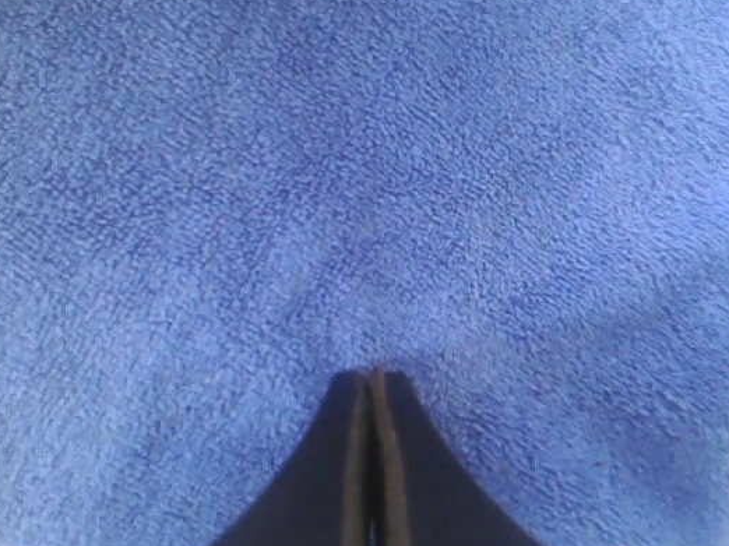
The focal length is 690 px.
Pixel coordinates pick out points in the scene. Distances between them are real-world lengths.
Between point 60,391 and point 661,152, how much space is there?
0.365 ft

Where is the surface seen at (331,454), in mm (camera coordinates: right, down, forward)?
(-4, 23, 89)

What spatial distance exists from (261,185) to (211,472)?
0.162ft

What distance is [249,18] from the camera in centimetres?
11.4

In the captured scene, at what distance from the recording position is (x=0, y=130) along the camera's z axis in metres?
0.110

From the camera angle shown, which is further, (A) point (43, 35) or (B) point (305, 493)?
(A) point (43, 35)

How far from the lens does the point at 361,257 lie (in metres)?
0.119

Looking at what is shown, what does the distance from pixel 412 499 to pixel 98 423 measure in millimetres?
61

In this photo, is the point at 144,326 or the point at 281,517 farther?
the point at 144,326

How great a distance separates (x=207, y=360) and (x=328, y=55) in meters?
0.056

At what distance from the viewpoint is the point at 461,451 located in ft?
0.402

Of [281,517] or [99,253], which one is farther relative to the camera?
[99,253]

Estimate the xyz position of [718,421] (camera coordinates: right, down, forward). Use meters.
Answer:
(0.062, 0.026, 0.124)

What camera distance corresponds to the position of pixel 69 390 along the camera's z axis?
0.375 feet

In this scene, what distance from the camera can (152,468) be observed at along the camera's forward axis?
11.7 cm

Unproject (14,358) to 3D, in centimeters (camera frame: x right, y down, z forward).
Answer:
(-5.7, 1.4, 11.3)

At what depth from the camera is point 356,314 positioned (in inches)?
4.67

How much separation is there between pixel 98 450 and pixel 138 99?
5.8cm

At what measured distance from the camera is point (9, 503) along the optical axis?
0.113 meters

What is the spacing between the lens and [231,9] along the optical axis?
4.46 inches

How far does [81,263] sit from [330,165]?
0.044 meters
